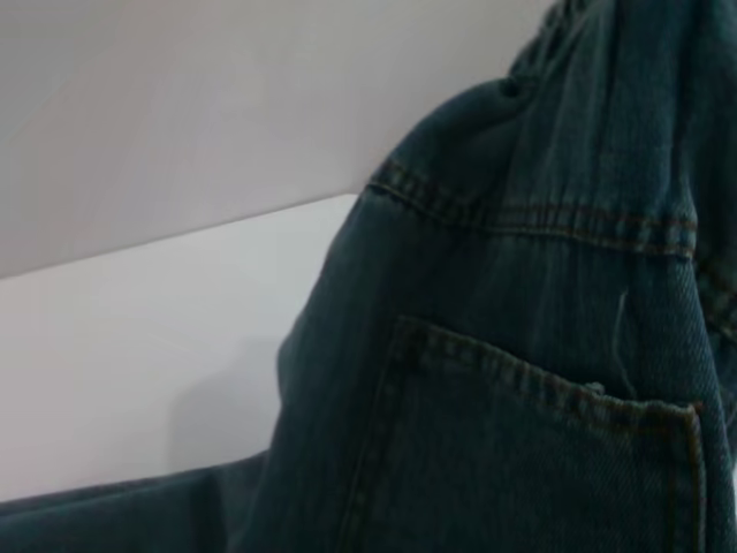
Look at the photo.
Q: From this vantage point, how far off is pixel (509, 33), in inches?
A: 26.1in
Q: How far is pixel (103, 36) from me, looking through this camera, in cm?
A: 33.3cm
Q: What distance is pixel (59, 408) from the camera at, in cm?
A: 27.9cm
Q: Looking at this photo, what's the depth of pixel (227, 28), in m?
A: 0.391m
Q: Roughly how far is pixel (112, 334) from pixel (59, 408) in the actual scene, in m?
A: 0.062m
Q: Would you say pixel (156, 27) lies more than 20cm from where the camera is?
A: yep
